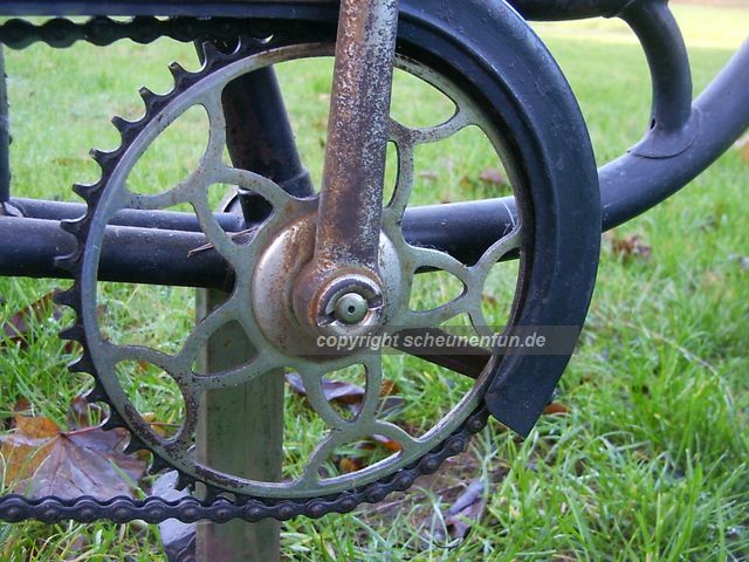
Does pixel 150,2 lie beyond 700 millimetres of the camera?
No.
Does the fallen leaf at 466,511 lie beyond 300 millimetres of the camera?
Yes.
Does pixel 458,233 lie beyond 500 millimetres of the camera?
Yes.
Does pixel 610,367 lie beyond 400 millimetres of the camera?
Yes.
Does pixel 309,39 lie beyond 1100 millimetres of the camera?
No.
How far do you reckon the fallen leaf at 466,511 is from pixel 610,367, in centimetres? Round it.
Best guess: 17 centimetres.
